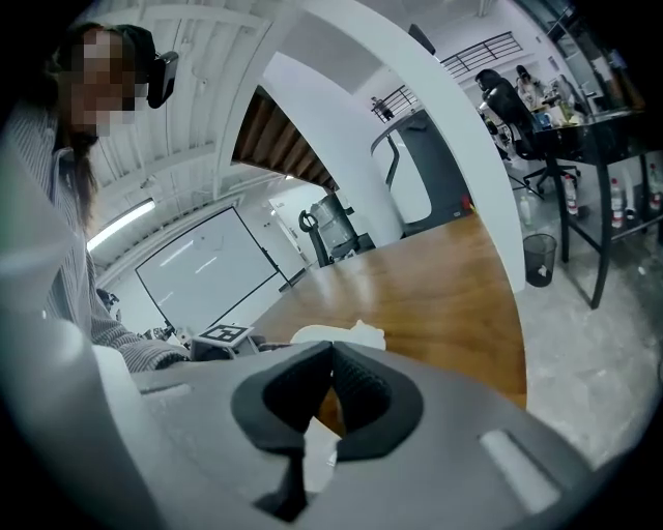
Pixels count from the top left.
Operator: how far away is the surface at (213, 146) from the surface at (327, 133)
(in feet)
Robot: 5.7
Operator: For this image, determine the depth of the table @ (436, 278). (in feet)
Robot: 0.9
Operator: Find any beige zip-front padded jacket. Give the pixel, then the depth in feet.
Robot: beige zip-front padded jacket not visible
